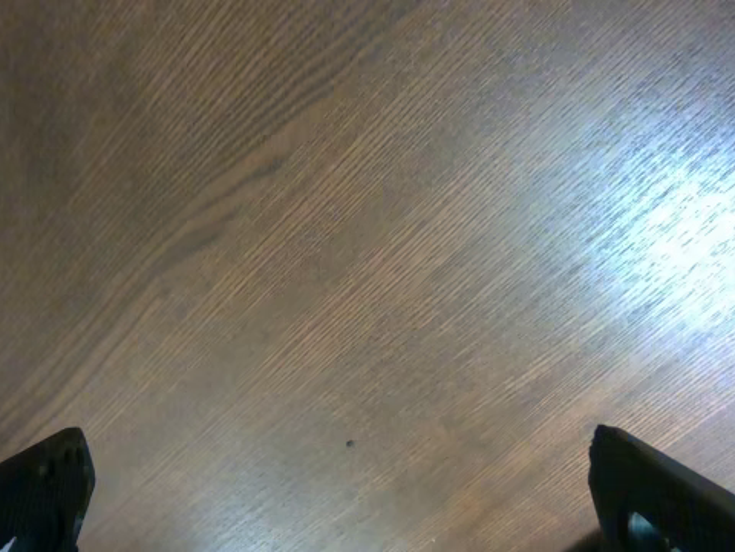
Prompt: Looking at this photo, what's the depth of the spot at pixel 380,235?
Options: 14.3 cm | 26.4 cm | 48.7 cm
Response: 26.4 cm

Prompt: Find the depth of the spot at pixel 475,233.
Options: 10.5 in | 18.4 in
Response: 10.5 in

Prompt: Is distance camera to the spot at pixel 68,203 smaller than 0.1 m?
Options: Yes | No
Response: No

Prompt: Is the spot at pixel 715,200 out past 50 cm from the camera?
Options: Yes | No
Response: No

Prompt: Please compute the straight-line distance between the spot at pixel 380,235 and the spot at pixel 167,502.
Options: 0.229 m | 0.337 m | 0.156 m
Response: 0.229 m

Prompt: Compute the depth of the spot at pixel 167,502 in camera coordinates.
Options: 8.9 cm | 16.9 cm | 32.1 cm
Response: 32.1 cm

